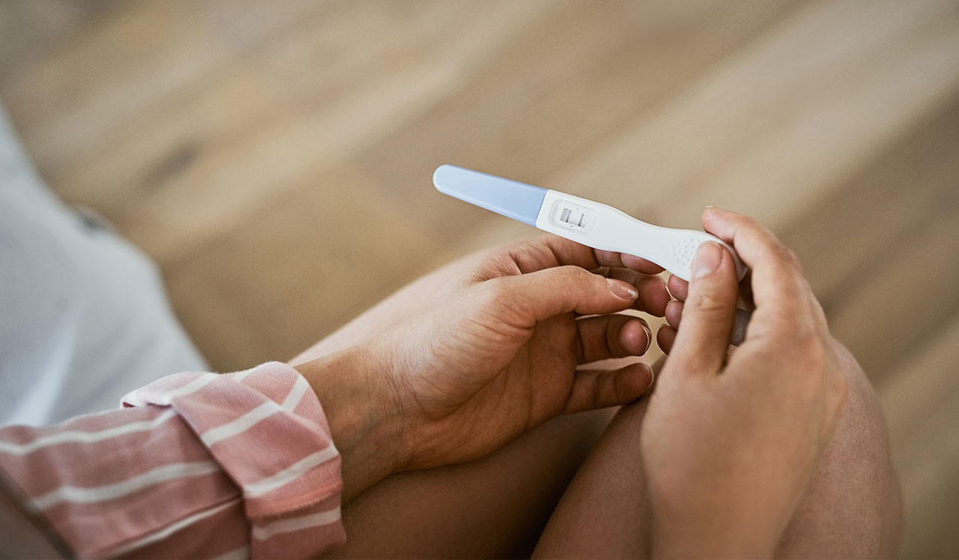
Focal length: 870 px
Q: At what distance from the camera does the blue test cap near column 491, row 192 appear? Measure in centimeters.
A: Approx. 35.5 cm.
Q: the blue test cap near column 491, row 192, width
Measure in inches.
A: Approx. 0.5 in.
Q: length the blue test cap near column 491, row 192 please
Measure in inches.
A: Approx. 1.8 in.
